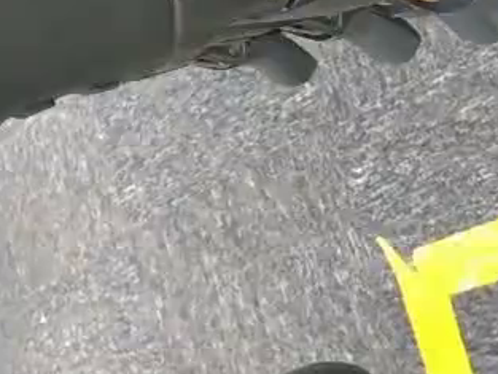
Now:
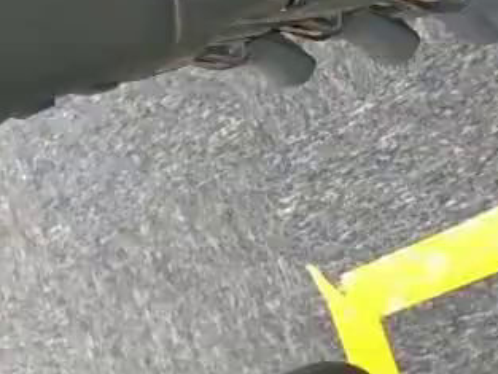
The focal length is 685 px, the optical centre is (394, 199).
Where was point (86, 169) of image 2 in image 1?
[161, 131]
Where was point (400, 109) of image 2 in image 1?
[483, 79]
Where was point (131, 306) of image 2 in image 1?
[199, 269]
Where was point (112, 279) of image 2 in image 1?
[182, 241]
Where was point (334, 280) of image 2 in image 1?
[405, 255]
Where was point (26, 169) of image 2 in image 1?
[103, 128]
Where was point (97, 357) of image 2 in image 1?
[166, 317]
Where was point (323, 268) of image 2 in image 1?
[394, 241]
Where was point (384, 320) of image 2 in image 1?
[454, 298]
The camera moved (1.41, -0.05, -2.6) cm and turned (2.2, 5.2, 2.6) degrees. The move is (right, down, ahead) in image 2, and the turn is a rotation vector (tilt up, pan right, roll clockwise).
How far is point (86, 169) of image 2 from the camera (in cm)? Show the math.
Same point in image 1: (161, 131)
Lens distortion: small
Corrected for the turn = (161, 131) rotated by (-2.2, -5.2, -2.6) degrees = (88, 168)
Shift in x = 88 - 86 = 2 px, too small to triangulate
Depth ≈ 100.5 cm
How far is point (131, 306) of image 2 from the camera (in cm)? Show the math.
Same point in image 1: (199, 269)
Lens distortion: small
Corrected for the turn = (199, 269) rotated by (-2.2, -5.2, -2.6) degrees = (133, 309)
Shift in y = 309 - 306 = 3 px, too small to triangulate
Depth ≈ 97.6 cm
